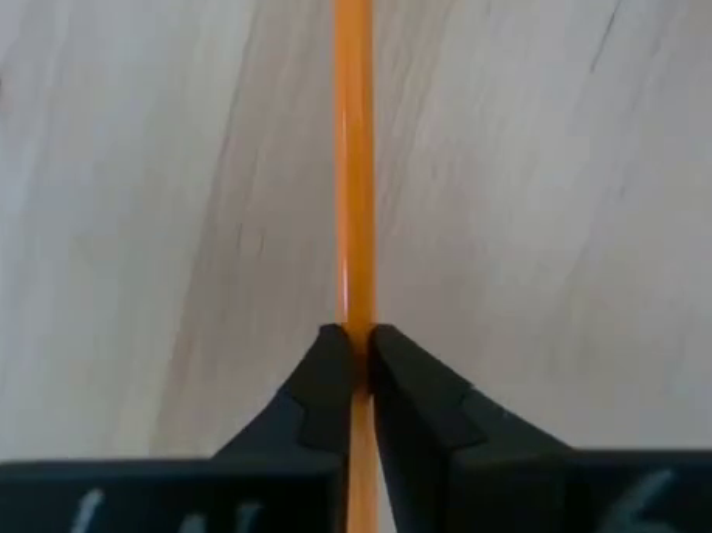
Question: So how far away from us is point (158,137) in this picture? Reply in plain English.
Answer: Its depth is about 0.127m.

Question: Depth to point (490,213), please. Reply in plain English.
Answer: The camera is 0.126m from point (490,213).

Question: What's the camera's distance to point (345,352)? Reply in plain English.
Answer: Depth: 0.086m.

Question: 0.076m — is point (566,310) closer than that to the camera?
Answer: Nope.

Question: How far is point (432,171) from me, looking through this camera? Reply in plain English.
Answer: I'd say 0.126m.

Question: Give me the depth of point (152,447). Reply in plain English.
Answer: Roughly 0.135m.

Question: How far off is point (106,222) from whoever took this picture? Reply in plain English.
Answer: Roughly 0.130m.

